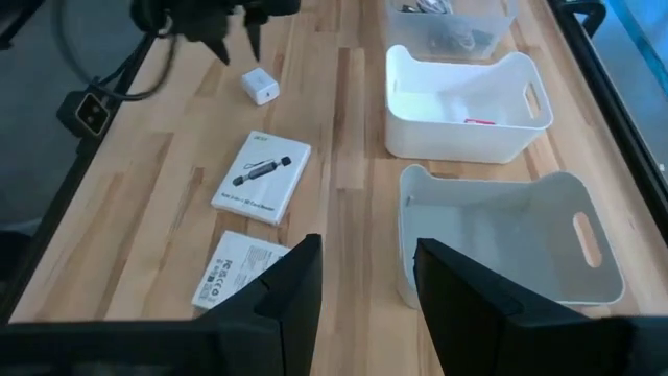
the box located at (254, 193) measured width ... 3.4 inches.
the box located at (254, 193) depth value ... 15.8 inches.
